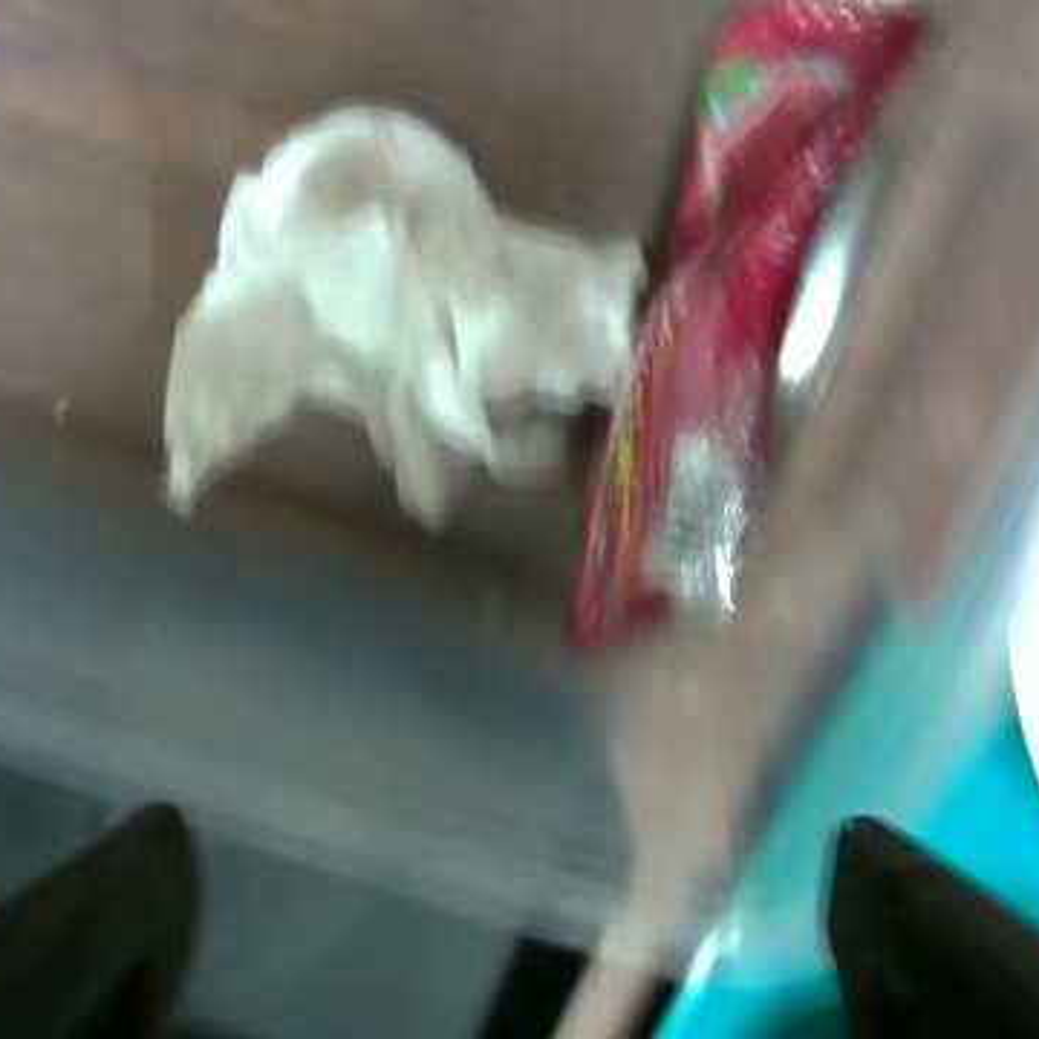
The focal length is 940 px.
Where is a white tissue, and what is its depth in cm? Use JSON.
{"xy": [402, 313], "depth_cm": 17.2}
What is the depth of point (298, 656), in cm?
24.4
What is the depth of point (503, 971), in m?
0.269
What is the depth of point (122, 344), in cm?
22.4
